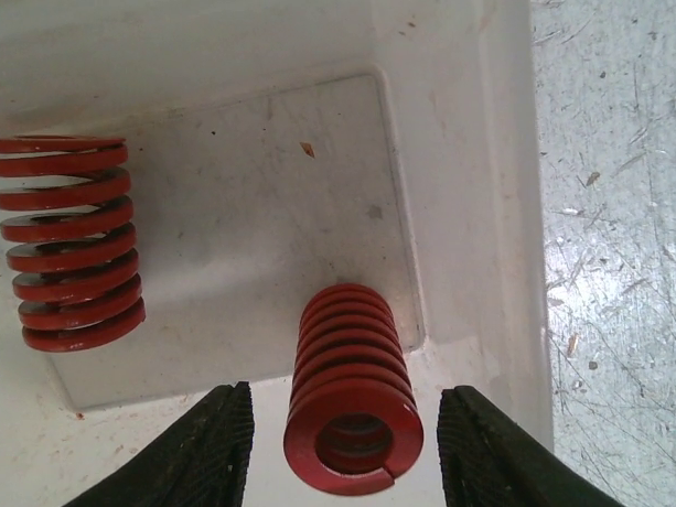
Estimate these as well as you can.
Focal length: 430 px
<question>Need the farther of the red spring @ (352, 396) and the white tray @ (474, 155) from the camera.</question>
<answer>white tray</answer>
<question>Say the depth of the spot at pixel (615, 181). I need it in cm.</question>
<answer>12.5</answer>
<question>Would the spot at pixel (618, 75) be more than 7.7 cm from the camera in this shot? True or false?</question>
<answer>True</answer>
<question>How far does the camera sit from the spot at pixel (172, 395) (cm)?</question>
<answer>14.9</answer>
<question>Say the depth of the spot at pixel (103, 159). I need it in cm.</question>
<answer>10.3</answer>
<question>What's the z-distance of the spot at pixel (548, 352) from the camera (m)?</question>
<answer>0.144</answer>
